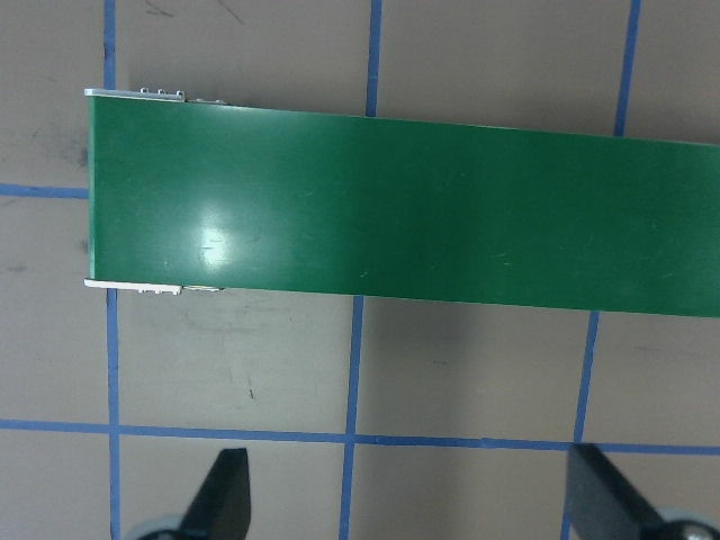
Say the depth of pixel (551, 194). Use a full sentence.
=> Looking through the camera, pixel (551, 194) is about 44 centimetres away.
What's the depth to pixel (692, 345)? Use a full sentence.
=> Along the camera's viewing axis, pixel (692, 345) is 54 centimetres out.
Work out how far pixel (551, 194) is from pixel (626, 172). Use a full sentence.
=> The vector from pixel (551, 194) to pixel (626, 172) has a length of 7 centimetres.
